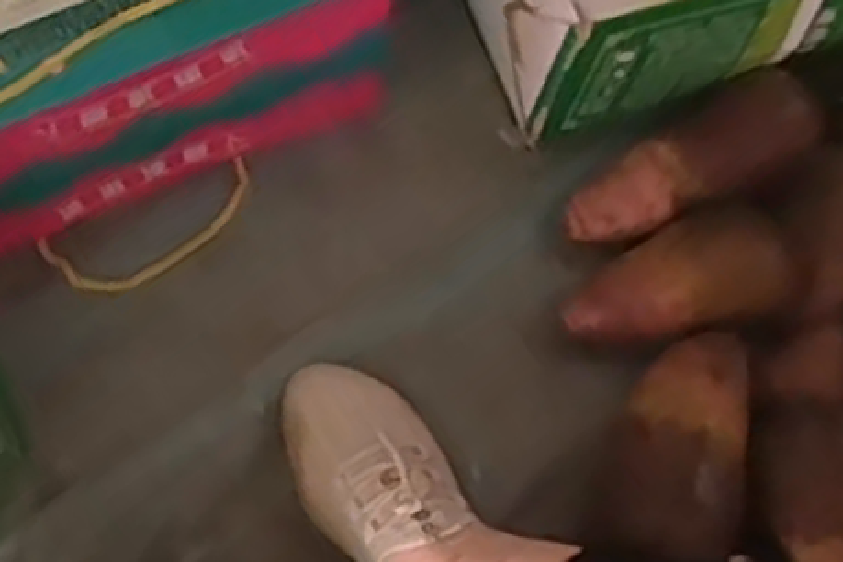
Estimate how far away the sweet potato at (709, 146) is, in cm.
77.0
